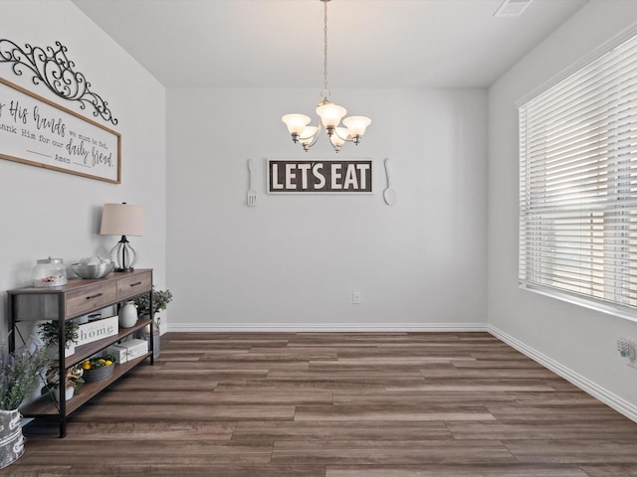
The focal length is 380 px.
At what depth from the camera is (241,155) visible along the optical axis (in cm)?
409

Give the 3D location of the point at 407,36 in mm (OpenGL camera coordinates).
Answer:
(708, 1609, -3002)

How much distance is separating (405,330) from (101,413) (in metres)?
2.90

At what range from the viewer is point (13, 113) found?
208 cm

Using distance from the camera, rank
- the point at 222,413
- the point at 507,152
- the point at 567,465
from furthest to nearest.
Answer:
1. the point at 507,152
2. the point at 222,413
3. the point at 567,465

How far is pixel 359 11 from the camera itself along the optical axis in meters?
2.66

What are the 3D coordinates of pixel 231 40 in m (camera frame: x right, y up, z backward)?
(-0.71, 1.61, -3.06)

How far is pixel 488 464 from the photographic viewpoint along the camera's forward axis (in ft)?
5.88

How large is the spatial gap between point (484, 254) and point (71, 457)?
152 inches

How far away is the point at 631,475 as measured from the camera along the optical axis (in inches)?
67.2

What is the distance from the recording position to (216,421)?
7.21ft

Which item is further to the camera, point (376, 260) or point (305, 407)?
point (376, 260)

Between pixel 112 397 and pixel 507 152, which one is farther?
pixel 507 152

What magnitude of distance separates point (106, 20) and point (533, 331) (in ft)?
13.8

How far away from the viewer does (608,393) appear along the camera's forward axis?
2.39 metres

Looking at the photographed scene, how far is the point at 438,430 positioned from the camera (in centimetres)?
209

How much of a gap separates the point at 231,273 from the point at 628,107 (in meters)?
3.55

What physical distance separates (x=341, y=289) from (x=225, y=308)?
50.6 inches

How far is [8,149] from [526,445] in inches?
125

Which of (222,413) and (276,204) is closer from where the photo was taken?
(222,413)

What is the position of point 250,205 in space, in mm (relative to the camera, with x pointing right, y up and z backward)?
(-737, 360, -4082)

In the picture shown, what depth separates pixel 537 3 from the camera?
257cm

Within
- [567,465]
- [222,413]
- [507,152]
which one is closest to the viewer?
[567,465]
